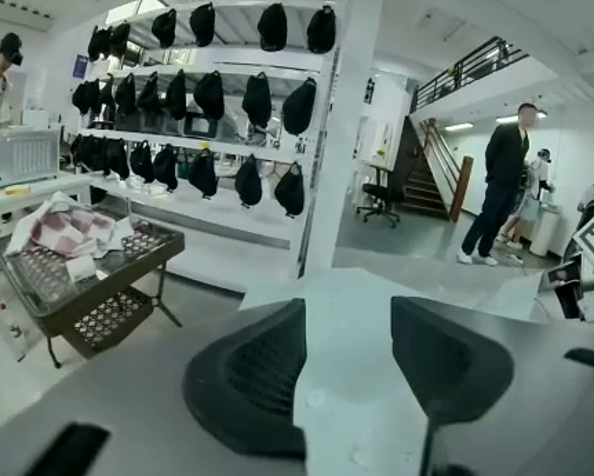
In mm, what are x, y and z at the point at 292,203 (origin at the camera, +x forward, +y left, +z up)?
(1022, 23, 167)

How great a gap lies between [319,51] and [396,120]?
2777mm

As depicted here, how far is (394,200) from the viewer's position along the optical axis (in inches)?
97.85

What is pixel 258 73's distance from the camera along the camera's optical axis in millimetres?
856

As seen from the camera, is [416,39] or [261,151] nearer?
[261,151]

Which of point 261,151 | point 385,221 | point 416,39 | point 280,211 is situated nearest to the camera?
point 261,151

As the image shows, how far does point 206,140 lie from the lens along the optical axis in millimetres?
1164

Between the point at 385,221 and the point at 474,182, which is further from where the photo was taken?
the point at 474,182

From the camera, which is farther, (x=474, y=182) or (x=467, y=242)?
(x=474, y=182)

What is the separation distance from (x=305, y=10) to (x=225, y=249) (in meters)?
1.783

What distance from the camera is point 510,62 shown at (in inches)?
55.97

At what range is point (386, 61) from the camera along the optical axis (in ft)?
15.944

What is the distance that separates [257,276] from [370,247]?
1.034 meters

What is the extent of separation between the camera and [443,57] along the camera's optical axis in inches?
142.27

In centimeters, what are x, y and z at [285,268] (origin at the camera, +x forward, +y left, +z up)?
(166.6, 8.8, -23.8)

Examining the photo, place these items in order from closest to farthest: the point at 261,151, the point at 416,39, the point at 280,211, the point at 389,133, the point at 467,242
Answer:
the point at 261,151 < the point at 280,211 < the point at 467,242 < the point at 389,133 < the point at 416,39

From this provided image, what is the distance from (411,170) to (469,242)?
3.808 feet

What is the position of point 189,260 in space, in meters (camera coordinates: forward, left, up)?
(1.598, 0.826, -0.184)

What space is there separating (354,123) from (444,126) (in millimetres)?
5115

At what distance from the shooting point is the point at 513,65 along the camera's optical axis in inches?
53.12

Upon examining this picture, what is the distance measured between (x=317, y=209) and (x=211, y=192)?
29.54 inches

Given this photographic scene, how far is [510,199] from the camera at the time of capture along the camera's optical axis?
4.197ft

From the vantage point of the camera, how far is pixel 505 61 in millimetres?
1629
